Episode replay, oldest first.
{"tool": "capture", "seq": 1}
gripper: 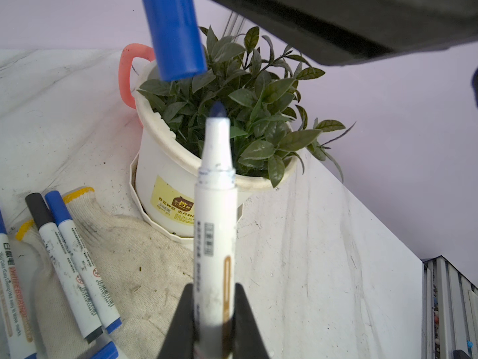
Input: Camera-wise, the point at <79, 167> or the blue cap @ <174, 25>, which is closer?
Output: The blue cap @ <174, 25>, by the look of it.
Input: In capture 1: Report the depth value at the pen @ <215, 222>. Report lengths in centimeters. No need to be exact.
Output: Estimated at 6 centimeters.
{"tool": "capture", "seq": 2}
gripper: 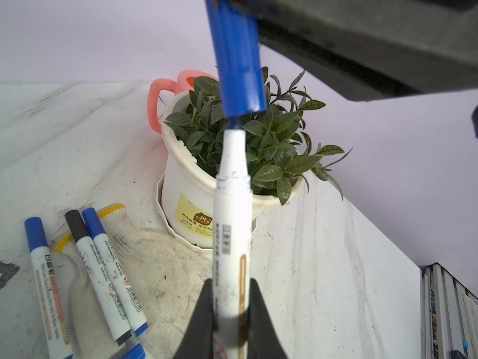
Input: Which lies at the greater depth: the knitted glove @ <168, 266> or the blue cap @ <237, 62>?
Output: The knitted glove is more distant.
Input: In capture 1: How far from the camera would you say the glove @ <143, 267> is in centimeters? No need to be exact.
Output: 23 centimeters from the camera.
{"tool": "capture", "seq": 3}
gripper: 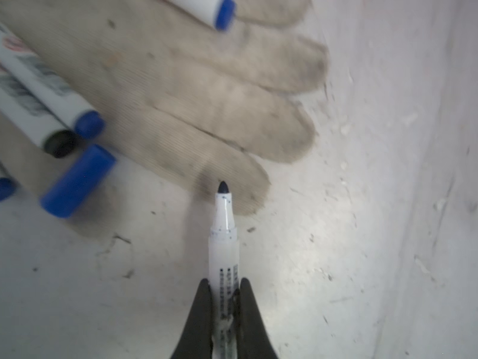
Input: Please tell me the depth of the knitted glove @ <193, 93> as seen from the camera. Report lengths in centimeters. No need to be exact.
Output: It's roughly 10 centimeters from the lens.
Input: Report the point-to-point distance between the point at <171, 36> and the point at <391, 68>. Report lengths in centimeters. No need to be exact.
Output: It's about 12 centimeters.
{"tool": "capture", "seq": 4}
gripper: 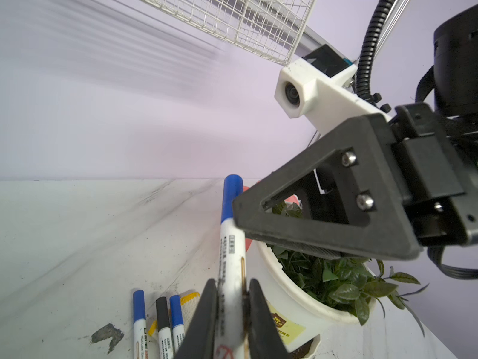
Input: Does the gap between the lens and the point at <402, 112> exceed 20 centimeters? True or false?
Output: false
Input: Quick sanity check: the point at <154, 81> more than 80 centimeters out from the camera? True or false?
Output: false
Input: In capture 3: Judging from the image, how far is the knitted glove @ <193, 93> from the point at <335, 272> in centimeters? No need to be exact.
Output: Straight line: 12 centimeters.
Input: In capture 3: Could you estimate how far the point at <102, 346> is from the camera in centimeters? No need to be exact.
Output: I'd estimate 11 centimeters.
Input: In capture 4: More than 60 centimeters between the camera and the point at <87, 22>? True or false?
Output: false
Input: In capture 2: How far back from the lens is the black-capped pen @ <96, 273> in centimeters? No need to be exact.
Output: The black-capped pen @ <96, 273> sits about 19 centimeters away.
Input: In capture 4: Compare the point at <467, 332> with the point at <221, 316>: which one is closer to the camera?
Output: The point at <221, 316>.
